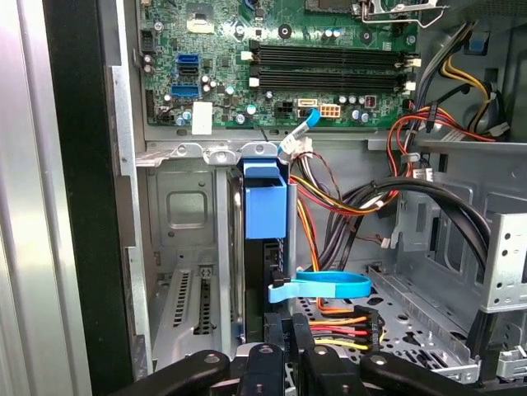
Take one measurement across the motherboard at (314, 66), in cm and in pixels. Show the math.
True size ≈ 24.2 cm
Edge pixels: (141, 66), (417, 66)
Apparent size = 417 − 141 = 276 px
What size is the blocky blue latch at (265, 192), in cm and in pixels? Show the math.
True size ≈ 4.0 cm
Edge pixels: (265, 159), (266, 237)
Apparent size = √((266 − 265)² + (237 − 159)²) = 78 px
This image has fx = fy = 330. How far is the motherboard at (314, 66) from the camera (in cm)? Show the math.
Distance = focal length × true size / apparent size = 330 × 24.2 / 276 = 28.9 cm
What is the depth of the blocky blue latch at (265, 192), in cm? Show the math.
Distance = focal length × true size / apparent size = 330 × 4.0 / 78 = 16.9 cm
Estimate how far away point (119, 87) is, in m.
0.133
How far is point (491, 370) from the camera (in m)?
0.196
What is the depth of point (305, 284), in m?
0.168
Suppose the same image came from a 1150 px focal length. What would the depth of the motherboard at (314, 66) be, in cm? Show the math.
Distance = focal length × true size / apparent size = 1150 × 24.2 / 276 = 100.8 cm
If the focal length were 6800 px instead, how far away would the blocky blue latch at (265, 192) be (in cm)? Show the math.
Distance = focal length × true size / apparent size = 6800 × 4.0 / 78 = 348.7 cm
